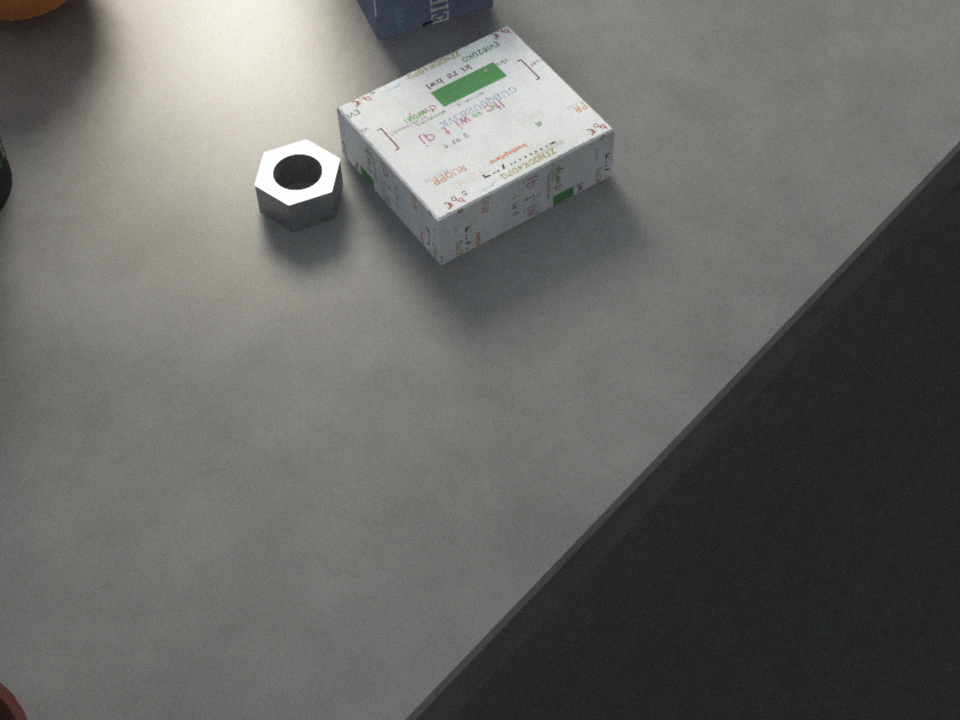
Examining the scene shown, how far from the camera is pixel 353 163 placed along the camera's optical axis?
0.780m

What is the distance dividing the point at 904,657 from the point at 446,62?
0.915 m

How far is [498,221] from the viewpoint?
2.457ft

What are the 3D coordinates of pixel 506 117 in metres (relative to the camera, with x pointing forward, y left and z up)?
(0.758, -0.011, 0.100)

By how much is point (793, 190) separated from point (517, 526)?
20.1cm

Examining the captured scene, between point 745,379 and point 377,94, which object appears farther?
point 377,94

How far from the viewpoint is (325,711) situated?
2.060 ft

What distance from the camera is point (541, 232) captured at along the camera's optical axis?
0.757 meters

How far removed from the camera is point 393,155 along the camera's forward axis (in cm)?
74.6

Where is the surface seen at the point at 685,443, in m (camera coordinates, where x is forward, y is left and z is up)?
(0.699, -0.078, -0.032)

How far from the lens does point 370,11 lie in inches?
32.41

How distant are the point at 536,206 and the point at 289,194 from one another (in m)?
0.101

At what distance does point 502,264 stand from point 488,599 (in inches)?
6.13

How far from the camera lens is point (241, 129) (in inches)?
31.39

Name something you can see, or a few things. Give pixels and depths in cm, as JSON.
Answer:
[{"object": "box", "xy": [475, 143], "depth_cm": 74.9}]

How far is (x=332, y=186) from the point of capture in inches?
29.62
